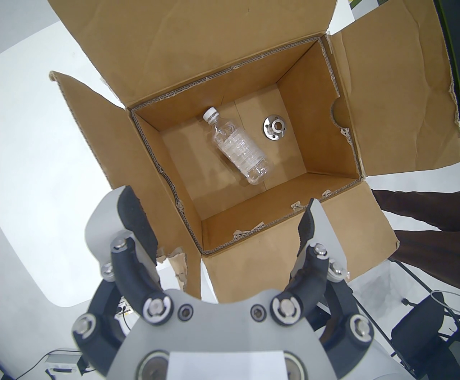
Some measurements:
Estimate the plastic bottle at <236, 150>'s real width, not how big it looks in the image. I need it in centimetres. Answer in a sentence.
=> The plastic bottle at <236, 150> measures 6.4 cm across.
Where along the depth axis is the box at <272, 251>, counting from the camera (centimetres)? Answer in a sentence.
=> The distance between the lens and the box at <272, 251> is 25.9 cm.
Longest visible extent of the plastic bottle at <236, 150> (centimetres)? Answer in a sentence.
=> End to end, the plastic bottle at <236, 150> spans about 18.1 cm.
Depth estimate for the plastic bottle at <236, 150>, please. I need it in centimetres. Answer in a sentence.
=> From the viewpoint of this photo, the plastic bottle at <236, 150> is 36.0 cm away.
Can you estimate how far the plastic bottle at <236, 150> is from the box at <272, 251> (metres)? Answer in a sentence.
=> Measured in 3D, the distance from the box at <272, 251> to the plastic bottle at <236, 150> is 0.208 m.
